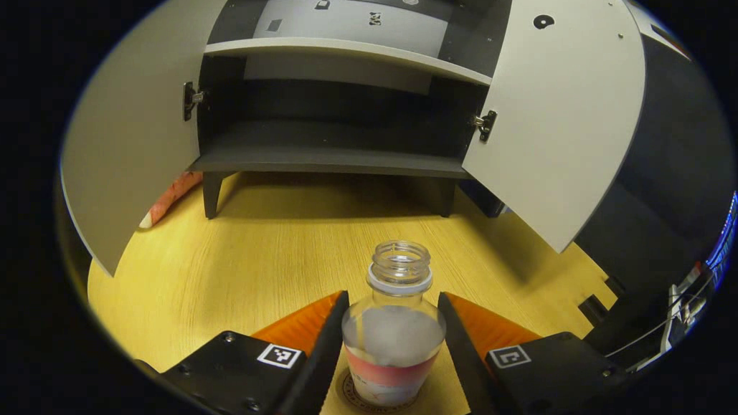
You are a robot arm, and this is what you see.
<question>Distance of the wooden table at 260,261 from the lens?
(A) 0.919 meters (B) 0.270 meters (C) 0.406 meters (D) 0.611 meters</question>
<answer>(B)</answer>
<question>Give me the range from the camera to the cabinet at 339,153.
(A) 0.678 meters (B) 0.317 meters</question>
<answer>(B)</answer>
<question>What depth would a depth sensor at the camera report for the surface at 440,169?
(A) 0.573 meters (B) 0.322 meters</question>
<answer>(B)</answer>
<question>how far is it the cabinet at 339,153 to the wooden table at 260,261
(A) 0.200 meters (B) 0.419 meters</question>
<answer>(A)</answer>
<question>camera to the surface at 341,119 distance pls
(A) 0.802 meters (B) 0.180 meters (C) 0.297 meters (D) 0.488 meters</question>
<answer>(D)</answer>
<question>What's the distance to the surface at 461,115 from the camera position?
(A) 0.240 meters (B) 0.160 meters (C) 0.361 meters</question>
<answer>(C)</answer>
